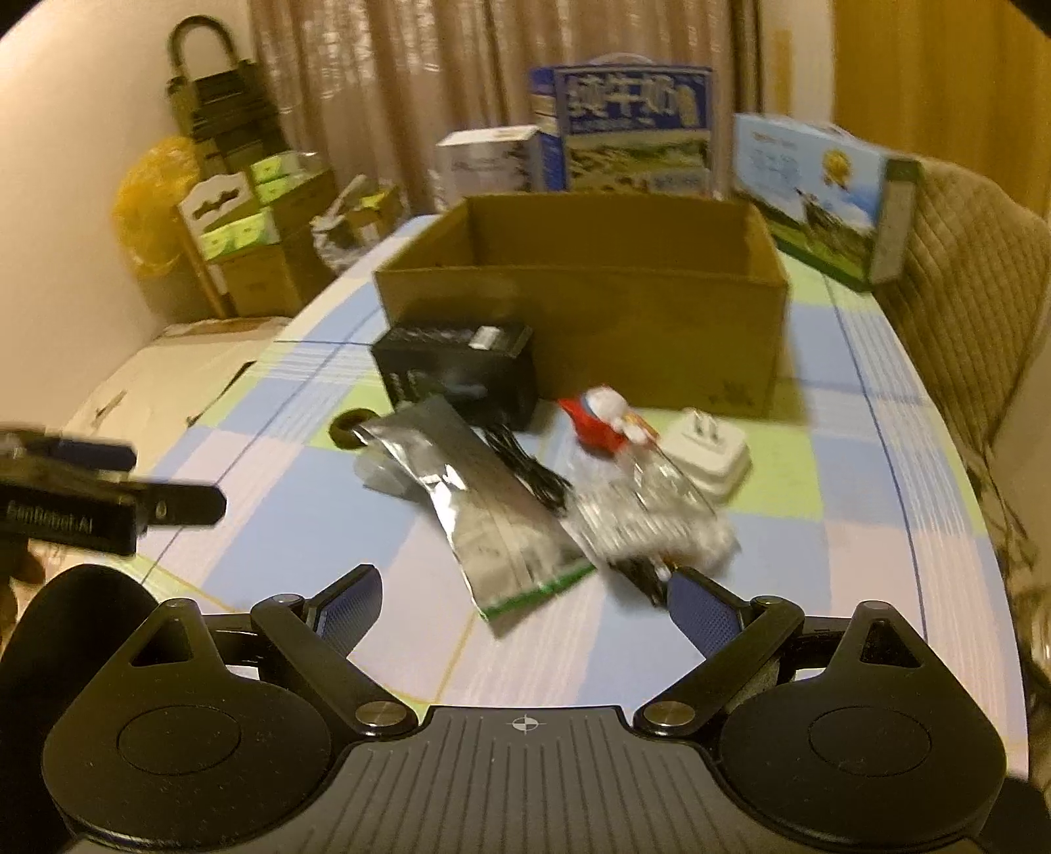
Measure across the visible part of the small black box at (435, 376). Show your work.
True size ≈ 13.1 cm
Edges: (382, 377), (535, 376)
Apparent size = √((535 − 382)² + (377 − 376)²) = 153 px
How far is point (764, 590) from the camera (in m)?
0.275
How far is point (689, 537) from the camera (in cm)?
27.7
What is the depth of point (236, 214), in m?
1.204
